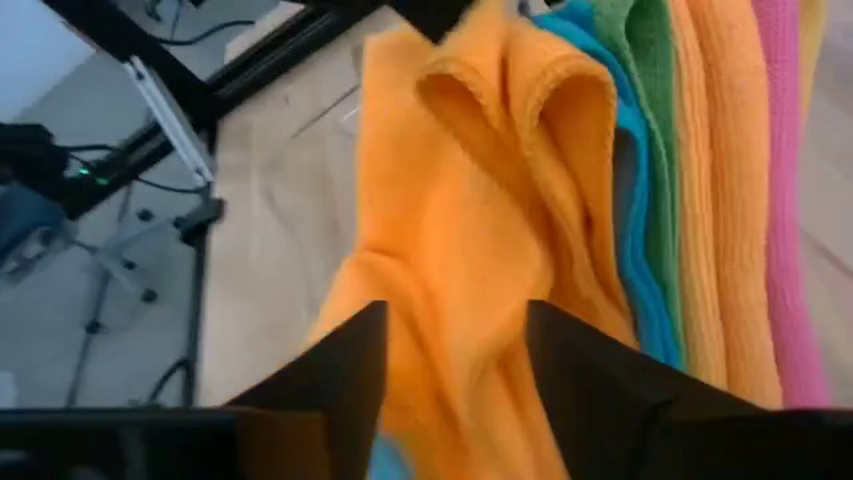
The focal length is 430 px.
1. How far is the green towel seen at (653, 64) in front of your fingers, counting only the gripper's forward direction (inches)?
approximately 1.1 in
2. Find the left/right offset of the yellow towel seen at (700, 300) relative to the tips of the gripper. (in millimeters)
right: 66 mm
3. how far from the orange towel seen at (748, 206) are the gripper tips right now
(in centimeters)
approximately 8.7 cm
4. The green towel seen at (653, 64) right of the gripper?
yes
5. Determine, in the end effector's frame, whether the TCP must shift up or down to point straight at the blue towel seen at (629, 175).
up
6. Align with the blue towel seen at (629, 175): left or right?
right
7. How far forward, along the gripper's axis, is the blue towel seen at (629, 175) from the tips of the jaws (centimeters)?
approximately 2.0 cm
